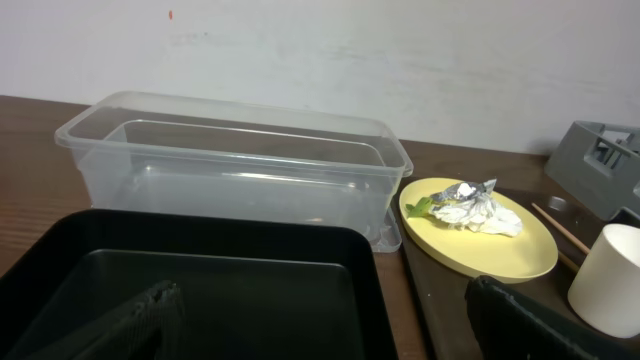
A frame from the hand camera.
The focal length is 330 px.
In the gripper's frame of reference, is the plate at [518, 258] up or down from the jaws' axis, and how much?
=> 6.8 in down
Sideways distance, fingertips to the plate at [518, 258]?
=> 8.9 in right
